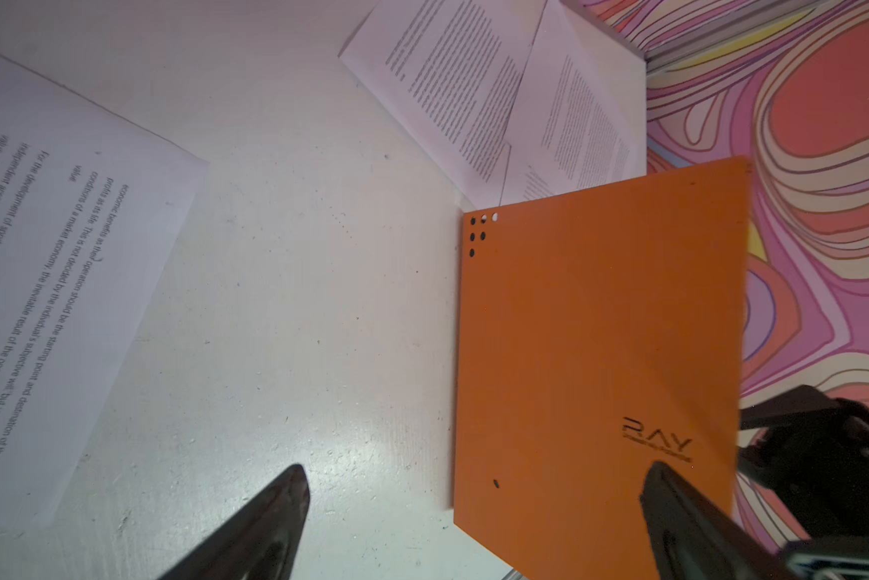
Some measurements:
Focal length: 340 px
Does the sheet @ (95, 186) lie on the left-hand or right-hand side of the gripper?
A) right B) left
B
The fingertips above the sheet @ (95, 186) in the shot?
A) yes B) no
B
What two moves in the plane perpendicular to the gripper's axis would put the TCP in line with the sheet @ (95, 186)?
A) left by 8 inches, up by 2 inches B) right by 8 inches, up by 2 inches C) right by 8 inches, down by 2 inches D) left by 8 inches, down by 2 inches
A
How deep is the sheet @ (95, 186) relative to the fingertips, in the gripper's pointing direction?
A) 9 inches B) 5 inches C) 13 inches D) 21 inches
B
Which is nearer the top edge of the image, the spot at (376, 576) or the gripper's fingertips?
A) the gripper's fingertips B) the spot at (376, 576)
A
